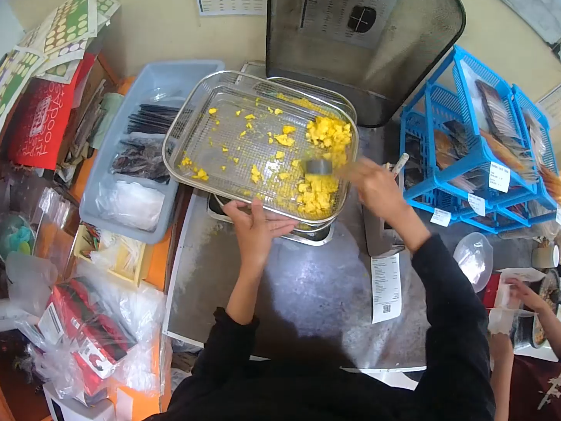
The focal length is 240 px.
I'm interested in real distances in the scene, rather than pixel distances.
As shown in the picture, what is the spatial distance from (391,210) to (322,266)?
9.09 inches

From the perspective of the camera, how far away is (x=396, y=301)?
50.6 cm

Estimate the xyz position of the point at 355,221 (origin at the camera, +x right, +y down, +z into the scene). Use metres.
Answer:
(0.182, 0.026, 0.560)

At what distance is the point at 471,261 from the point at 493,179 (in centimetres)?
38.2

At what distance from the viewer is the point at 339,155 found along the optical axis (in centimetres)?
50.9

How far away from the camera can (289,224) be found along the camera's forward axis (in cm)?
42.5

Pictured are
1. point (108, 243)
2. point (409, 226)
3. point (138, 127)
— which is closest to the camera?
point (409, 226)

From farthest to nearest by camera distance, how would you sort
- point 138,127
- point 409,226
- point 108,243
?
1. point 138,127
2. point 108,243
3. point 409,226

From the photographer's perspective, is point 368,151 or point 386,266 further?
point 368,151

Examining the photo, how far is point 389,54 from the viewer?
0.502 meters

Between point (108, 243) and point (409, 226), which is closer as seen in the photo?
point (409, 226)

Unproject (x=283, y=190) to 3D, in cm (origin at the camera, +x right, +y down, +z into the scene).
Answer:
(0.7, -4.2, 48.9)

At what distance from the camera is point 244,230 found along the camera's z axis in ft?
1.230

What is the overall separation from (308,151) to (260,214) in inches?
8.27

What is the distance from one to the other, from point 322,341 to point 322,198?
1.067 ft

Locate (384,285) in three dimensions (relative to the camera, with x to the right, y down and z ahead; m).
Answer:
(0.250, 0.180, 0.517)

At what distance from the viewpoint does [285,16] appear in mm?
453

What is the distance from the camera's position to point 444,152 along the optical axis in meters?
0.430

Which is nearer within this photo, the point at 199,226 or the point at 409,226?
the point at 409,226

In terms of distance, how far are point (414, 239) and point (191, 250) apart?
46.5 cm

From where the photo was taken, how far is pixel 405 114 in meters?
0.577

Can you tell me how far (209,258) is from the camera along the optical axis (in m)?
0.517

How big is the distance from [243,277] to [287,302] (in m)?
0.199
